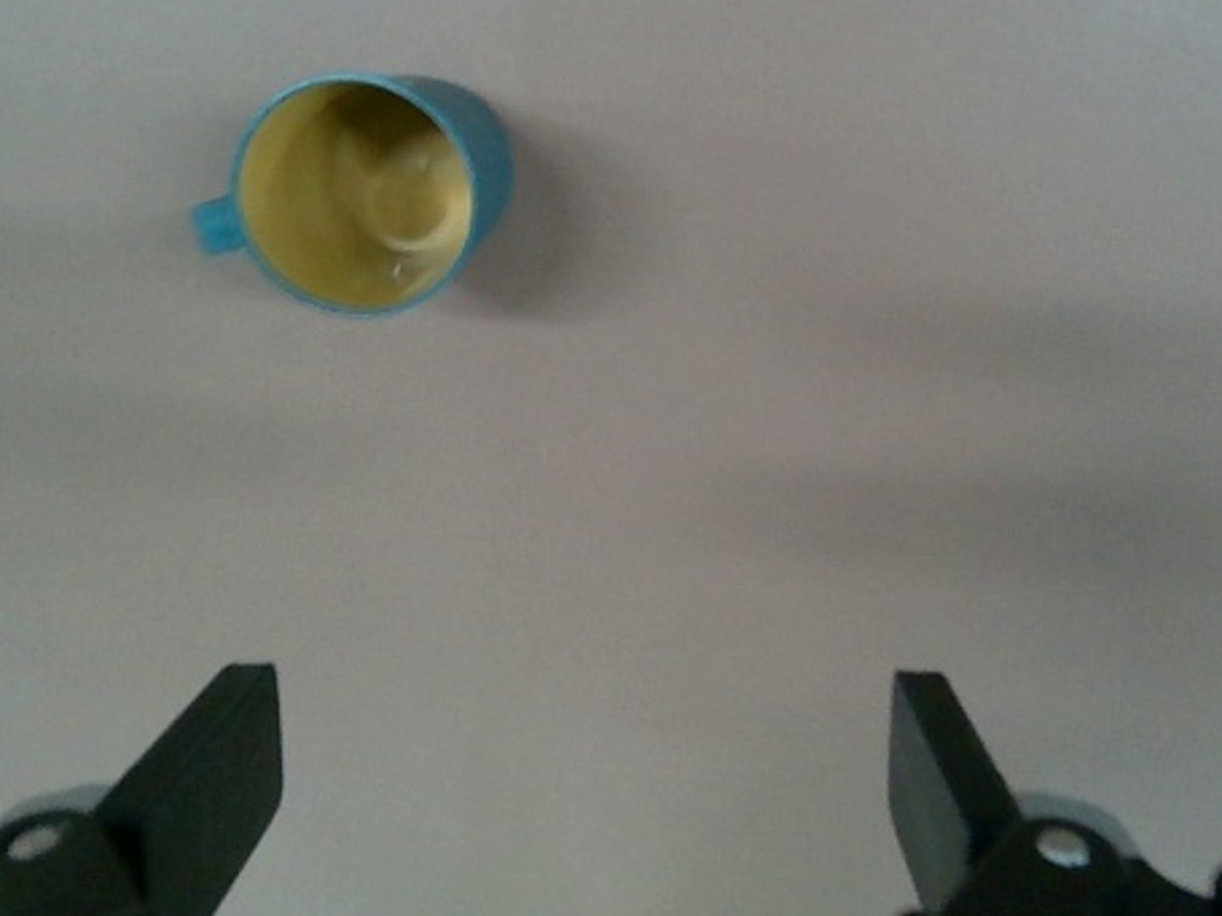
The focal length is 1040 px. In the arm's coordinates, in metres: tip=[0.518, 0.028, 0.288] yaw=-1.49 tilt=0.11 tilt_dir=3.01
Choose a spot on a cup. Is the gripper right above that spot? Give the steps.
Cup: pixel (369, 184)
Where the gripper would land: (648, 304)
Gap right in the image ≈ -0.118 m
Gap up in the image ≈ 0.054 m
Image right, in the arm's axes = (cos(yaw), sin(yaw)) = (cos(-1.49), sin(-1.49)) = (0.081, -0.997)
Image up, in the arm's axes = (-sin(yaw), cos(yaw)) = (0.997, 0.081)
Move = gap right * image right + gap up * image up = -0.118 * (0.081, -0.997) + 0.054 * (0.997, 0.081) = (0.044, 0.122) m
New position = tip + move = (0.518, 0.028) + (0.044, 0.122) = (0.562, 0.150) m
Distance to move = sqrt(0.044^2 + 0.122^2) = 0.130 m
Lined up (within 0.02 m)? 0.130 >= 0.02, so no
